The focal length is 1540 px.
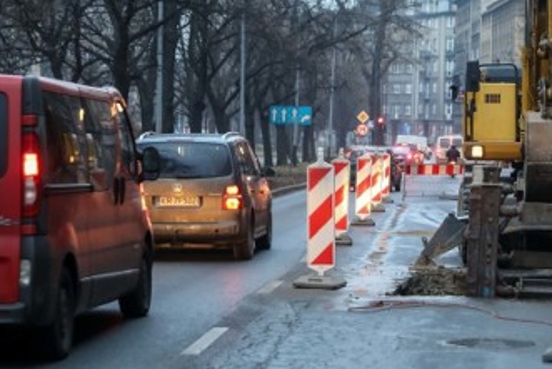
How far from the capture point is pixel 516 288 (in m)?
15.1

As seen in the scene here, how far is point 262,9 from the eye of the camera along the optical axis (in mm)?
43908

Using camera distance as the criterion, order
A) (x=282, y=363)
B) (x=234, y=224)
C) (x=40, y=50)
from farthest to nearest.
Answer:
(x=40, y=50) > (x=234, y=224) > (x=282, y=363)

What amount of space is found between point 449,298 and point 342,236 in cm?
853

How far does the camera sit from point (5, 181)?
1023 cm

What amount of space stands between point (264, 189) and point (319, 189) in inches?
231

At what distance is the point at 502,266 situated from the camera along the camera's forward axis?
1639cm

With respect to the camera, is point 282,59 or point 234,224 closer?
point 234,224

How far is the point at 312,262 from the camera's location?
16.5 meters

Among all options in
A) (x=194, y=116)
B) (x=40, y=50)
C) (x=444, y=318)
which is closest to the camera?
(x=444, y=318)

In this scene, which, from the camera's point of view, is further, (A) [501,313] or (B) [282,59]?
(B) [282,59]

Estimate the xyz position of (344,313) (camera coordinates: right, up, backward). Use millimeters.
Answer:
(613, -1151, -13823)

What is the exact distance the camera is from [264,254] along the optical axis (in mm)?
21663

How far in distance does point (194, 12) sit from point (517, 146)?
1683 cm

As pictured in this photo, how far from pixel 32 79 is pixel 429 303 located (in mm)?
5441

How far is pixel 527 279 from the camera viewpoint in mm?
15626

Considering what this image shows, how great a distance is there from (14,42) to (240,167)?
19.0 metres

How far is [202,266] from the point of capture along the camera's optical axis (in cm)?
1953

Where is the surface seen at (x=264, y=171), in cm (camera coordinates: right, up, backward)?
(-17, 19, -2246)

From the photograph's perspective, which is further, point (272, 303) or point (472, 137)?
point (472, 137)

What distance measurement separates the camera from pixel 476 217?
585 inches

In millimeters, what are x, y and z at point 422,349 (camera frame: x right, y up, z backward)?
(1072, -1206, -11257)

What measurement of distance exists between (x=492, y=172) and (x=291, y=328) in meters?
7.53
